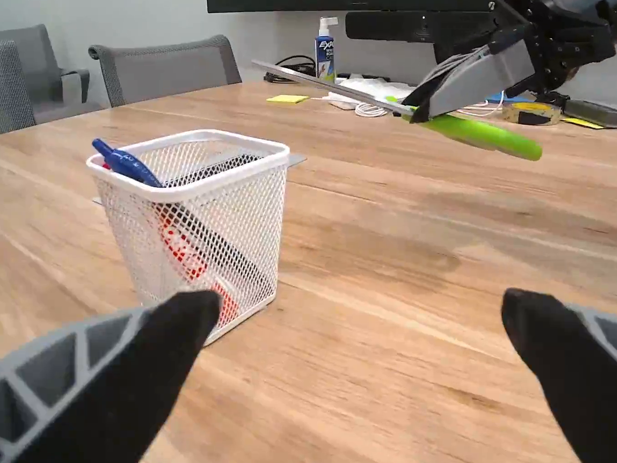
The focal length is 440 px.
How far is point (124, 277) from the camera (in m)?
0.332
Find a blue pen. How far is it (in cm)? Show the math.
Location: (123, 162)
Opposite edges: (96, 149), (160, 181)
Size in the image = √((160 - 96)² + (181 - 149)²) = 72 px
True size ≈ 3.8 cm
Distance = focal length × true size / size in the image = 440 × 3.8 / 72 = 23.2 cm
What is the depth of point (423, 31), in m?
1.109
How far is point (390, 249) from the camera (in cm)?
38.0
